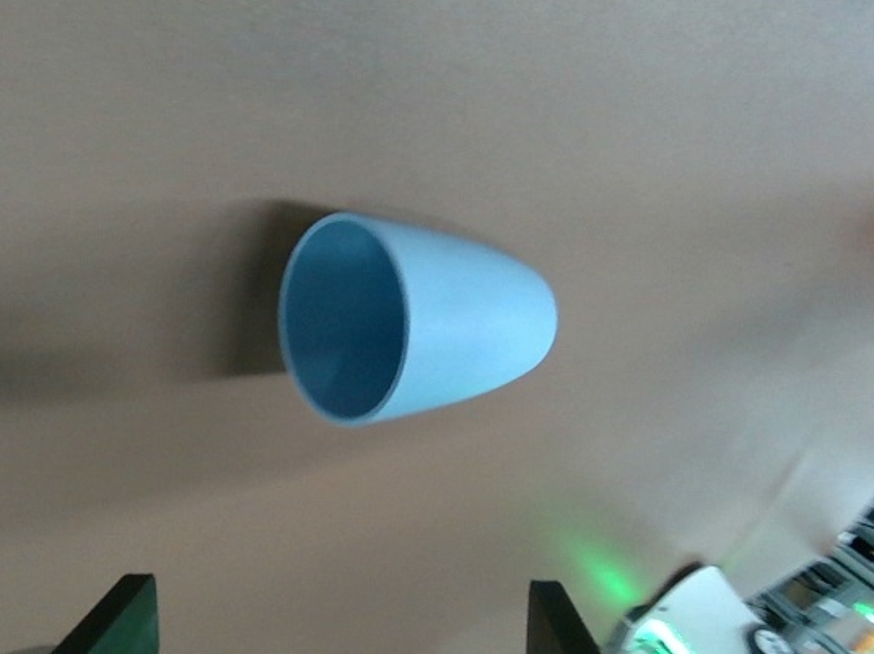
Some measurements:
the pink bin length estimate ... pink bin not visible
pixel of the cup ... (x=425, y=314)
